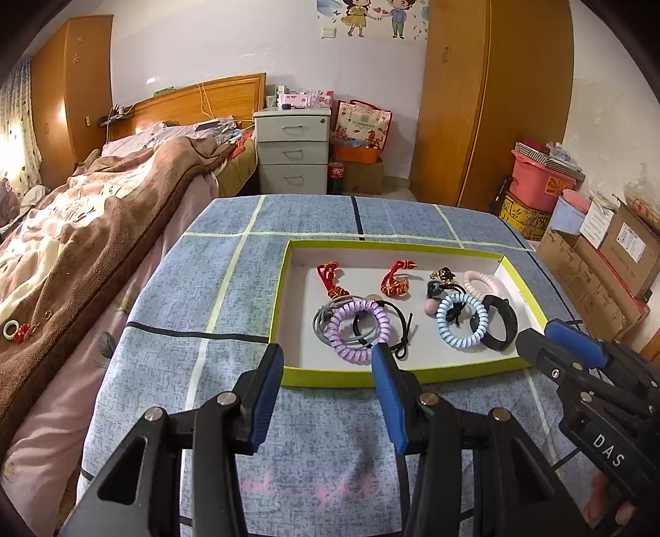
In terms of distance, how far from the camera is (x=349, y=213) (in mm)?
377

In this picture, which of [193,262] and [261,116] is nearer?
[193,262]

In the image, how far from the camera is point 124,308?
381 millimetres

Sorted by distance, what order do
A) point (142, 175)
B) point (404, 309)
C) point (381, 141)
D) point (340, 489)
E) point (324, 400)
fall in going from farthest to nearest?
point (381, 141) → point (142, 175) → point (404, 309) → point (324, 400) → point (340, 489)

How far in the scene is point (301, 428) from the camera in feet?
0.521

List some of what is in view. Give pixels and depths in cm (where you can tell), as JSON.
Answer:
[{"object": "tray", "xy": [289, 376]}, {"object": "cloth-covered table", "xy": [231, 285], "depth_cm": 25.7}]

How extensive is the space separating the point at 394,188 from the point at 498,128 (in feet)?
3.386

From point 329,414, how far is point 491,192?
120.7cm

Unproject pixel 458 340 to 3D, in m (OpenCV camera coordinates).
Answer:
(0.120, 0.051, 0.205)

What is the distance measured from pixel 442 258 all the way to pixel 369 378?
184 mm

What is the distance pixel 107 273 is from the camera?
0.364m

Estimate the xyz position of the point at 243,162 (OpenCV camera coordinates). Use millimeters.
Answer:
(-399, -587, 1075)

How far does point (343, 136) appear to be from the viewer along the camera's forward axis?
4.581ft

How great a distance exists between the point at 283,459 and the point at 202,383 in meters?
0.086

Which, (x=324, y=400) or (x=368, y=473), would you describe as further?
(x=324, y=400)

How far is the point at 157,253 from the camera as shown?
49.9 cm

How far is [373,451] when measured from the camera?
147 millimetres

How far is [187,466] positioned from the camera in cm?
12.5
